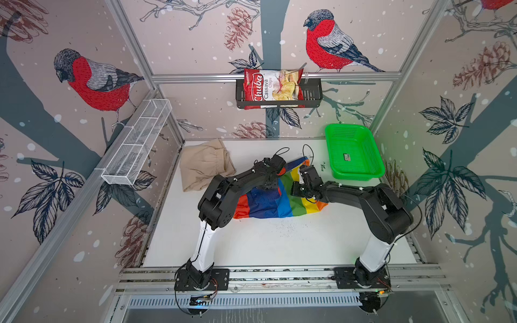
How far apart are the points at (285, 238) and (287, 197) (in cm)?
18.2
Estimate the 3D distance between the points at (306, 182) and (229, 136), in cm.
67.1
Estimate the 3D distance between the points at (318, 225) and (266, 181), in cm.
37.1
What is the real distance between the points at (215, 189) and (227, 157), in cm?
57.9
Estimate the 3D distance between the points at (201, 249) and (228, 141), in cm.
74.6
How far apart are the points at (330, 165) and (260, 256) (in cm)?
54.7
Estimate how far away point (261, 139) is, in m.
1.30
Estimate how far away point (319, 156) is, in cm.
116.2
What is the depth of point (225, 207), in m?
0.54
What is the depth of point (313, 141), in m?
1.32
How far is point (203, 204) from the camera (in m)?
0.56
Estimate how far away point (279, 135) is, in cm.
127.0
